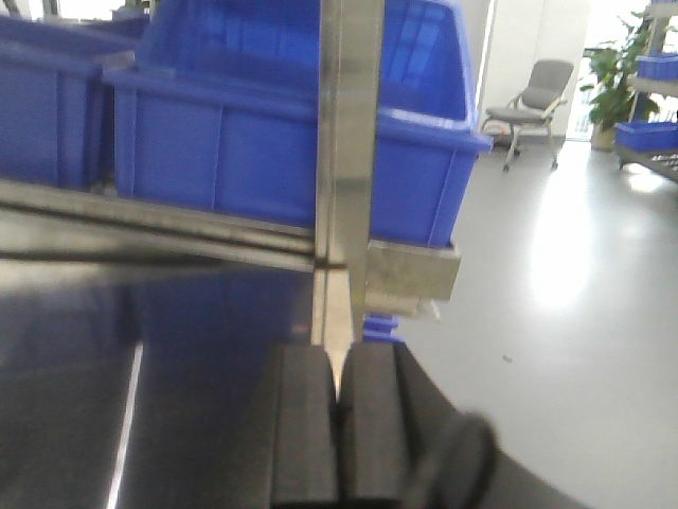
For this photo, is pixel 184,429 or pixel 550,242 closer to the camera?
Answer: Pixel 184,429.
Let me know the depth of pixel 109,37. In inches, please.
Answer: 34.6 inches.
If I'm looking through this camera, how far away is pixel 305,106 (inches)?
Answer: 23.9 inches.
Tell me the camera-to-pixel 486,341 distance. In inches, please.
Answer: 76.2 inches.
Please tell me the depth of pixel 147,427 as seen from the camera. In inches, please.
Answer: 14.4 inches.
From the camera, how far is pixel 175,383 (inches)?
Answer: 16.2 inches.
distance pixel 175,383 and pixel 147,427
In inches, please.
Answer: 1.9 inches.
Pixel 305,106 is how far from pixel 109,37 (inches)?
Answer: 18.6 inches.
